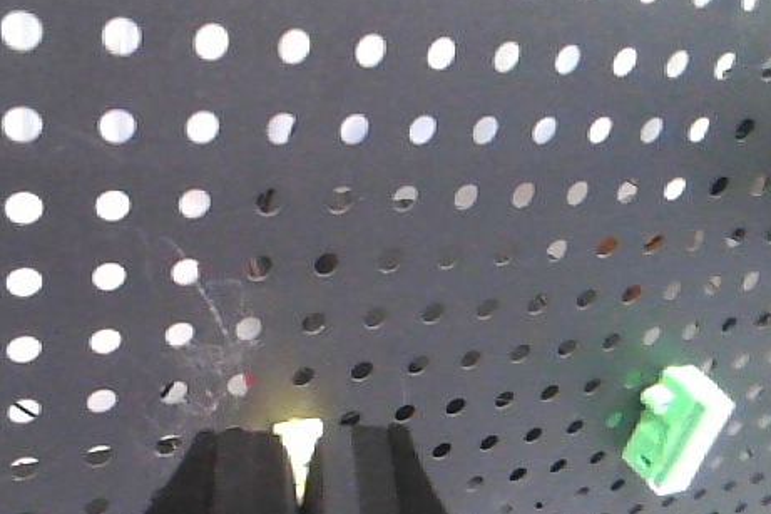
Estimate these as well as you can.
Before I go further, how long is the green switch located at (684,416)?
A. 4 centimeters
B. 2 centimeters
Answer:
A. 4 centimeters
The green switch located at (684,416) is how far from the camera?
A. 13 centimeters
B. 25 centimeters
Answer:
B. 25 centimeters
